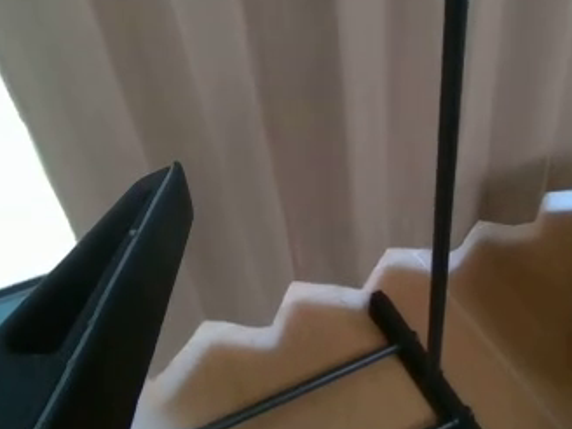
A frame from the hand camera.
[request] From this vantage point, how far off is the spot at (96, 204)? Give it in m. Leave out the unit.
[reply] 0.793
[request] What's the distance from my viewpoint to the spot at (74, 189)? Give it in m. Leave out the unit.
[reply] 0.762
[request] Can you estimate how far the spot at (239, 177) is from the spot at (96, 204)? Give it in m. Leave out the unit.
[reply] 0.202
